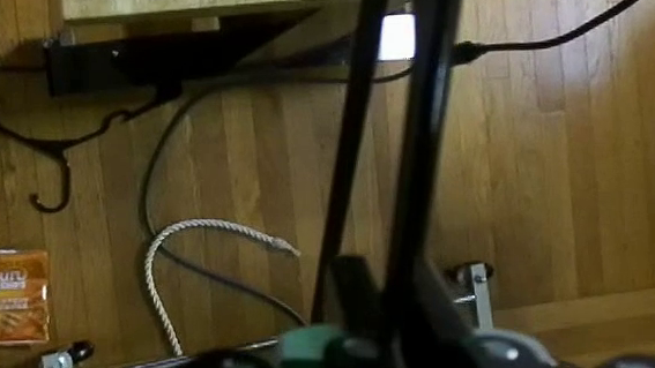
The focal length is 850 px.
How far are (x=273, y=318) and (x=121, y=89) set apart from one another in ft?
1.56

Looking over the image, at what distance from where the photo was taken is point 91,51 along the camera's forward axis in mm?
1243

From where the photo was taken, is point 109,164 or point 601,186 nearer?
point 109,164

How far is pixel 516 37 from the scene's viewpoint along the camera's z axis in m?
1.66

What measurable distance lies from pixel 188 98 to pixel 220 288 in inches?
13.08

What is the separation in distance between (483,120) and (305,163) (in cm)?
35.8

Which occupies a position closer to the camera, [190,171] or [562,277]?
[190,171]

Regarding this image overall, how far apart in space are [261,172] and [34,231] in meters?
0.40

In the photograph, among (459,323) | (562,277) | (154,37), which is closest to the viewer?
(459,323)

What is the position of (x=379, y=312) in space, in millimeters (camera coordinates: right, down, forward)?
(9, 22, 148)

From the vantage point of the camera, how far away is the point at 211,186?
1450mm

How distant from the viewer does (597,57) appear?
1.71 metres

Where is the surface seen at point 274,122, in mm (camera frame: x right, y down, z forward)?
(-96, -107, 1489)

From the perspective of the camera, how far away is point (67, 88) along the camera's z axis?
4.094ft

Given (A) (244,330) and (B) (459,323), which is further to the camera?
(A) (244,330)

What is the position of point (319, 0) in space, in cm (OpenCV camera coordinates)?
(-0.9, -15.2, 71.5)

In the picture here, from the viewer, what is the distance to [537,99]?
1.67 meters

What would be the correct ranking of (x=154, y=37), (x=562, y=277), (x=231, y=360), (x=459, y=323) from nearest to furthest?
(x=231, y=360), (x=459, y=323), (x=154, y=37), (x=562, y=277)

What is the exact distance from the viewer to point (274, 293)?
1.48m

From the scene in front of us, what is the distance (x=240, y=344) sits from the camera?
1.46m

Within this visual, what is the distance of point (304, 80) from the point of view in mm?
1505

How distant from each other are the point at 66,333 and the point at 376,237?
58.7 centimetres

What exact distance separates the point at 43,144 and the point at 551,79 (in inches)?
37.46
